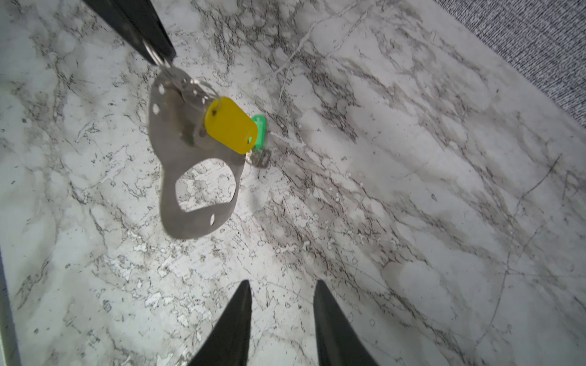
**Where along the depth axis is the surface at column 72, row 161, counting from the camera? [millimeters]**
Roughly 235 mm

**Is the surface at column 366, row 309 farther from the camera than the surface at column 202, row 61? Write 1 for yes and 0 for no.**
0

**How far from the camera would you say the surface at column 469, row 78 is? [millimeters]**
Roughly 324 mm

